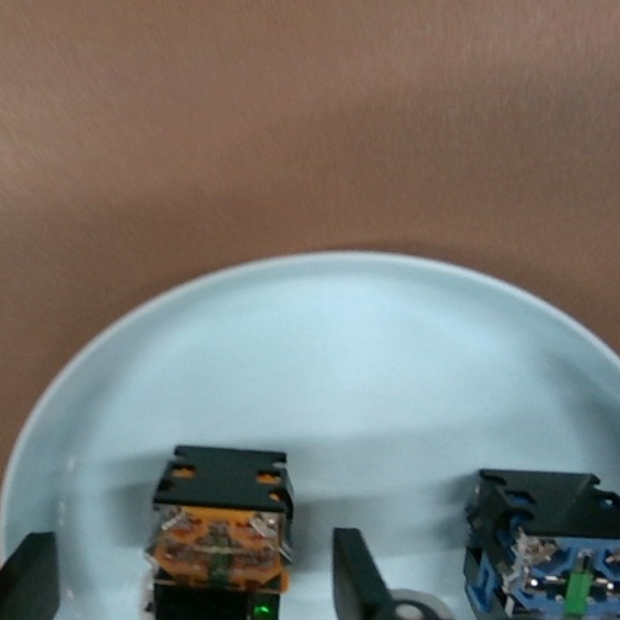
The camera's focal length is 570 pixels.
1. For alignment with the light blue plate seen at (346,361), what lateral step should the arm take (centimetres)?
3.9 cm to the right.
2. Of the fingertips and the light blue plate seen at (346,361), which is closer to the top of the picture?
The light blue plate seen at (346,361).
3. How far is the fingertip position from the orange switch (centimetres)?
3.1 cm.
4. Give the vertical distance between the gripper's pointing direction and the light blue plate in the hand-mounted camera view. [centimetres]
5.8 cm up.
